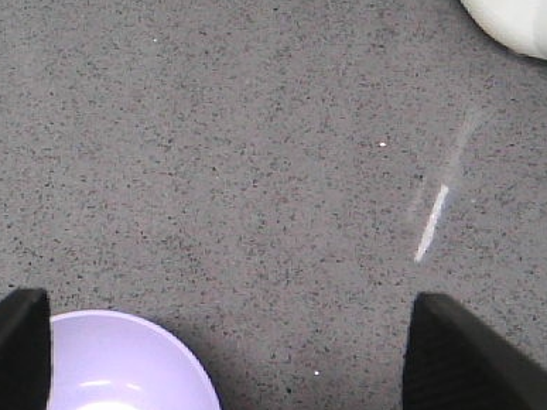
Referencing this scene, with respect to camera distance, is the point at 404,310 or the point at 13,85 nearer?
the point at 404,310

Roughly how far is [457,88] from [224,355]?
27.7cm

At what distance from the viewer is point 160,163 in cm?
48.5

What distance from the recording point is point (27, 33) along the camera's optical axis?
54.7cm

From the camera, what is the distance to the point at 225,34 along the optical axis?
0.560 m

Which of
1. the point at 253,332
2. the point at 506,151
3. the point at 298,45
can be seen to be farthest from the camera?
the point at 298,45

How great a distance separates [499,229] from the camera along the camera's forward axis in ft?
1.563

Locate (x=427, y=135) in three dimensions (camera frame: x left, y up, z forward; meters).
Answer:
(-0.112, 0.051, 0.516)

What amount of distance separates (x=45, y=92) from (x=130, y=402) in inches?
9.88

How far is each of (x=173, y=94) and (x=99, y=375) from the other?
8.92 inches

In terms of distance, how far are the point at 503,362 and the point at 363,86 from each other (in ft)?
1.501

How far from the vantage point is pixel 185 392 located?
14.08 inches

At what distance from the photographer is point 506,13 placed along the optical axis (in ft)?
1.701

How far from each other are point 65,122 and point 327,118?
19.1 cm

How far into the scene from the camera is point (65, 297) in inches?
16.73

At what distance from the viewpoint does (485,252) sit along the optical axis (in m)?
0.466

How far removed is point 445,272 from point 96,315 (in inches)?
8.76

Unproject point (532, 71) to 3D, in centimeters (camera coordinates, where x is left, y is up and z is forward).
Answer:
(-20.1, 10.4, 55.7)

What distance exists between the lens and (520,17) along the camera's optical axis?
1.672ft

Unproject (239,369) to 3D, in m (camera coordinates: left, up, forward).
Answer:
(0.020, -0.095, 0.410)

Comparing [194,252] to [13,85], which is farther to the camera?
[13,85]

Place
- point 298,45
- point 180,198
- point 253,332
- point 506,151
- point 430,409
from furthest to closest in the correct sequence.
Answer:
point 298,45 > point 506,151 > point 180,198 > point 253,332 > point 430,409

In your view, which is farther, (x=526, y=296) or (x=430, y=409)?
(x=526, y=296)
